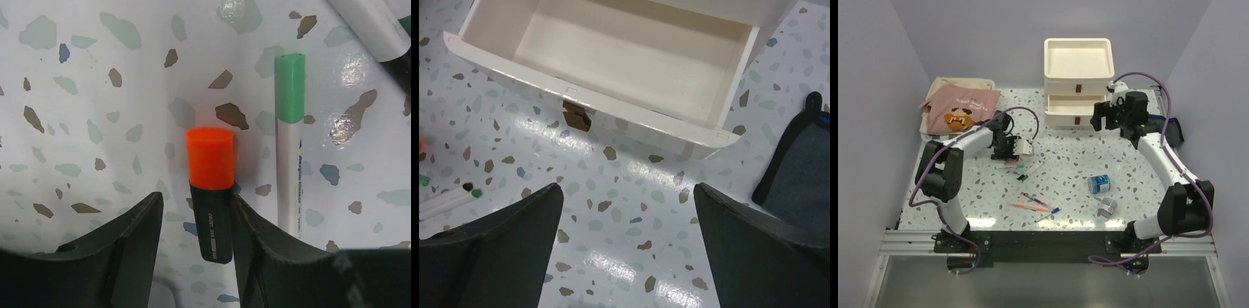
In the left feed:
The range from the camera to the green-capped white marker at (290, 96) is 12.1 cm.
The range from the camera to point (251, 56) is 12.0 cm.
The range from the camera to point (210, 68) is 12.6 cm.
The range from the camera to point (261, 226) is 9.2 cm.
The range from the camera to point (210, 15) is 11.4 cm.
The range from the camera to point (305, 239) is 17.1 cm.
